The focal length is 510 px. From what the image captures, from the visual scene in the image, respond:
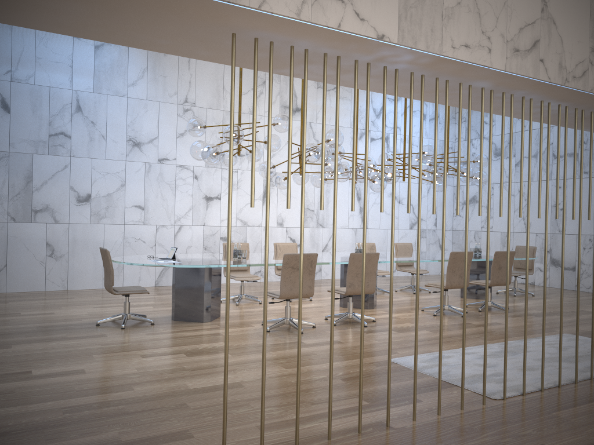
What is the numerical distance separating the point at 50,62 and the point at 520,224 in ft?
36.0

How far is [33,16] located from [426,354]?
461cm

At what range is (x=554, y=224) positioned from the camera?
1191cm

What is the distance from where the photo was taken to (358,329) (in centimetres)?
672

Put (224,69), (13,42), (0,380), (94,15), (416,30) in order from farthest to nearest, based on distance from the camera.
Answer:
(224,69)
(13,42)
(0,380)
(416,30)
(94,15)

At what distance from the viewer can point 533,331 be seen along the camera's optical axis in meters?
6.84

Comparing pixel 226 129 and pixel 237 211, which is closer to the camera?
pixel 226 129

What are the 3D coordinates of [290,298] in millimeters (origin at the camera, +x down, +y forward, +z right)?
(949, 6450, -84)

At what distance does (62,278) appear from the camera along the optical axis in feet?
31.4

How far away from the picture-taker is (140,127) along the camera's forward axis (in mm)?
10227

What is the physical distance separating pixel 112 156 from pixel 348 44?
25.7ft

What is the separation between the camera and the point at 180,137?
10.6 m

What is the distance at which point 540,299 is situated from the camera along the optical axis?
32.4ft

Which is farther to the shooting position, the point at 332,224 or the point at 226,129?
the point at 332,224

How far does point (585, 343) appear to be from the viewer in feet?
20.1

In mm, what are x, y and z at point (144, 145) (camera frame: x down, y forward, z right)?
(-1535, 10275, -3053)

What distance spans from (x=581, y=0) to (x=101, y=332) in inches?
234

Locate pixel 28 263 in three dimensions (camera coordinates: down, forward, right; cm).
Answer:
(74, 929, -484)

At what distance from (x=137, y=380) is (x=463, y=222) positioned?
11.6 m

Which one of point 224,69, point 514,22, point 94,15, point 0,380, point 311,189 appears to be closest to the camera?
point 94,15

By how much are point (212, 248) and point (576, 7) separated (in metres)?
8.34

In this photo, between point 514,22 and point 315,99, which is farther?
point 315,99

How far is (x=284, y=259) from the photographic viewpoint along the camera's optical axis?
6325 millimetres
